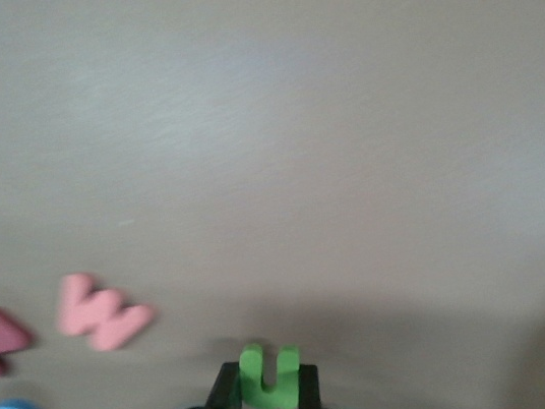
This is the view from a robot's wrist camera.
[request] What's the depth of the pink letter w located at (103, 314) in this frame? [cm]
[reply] 16.3 cm
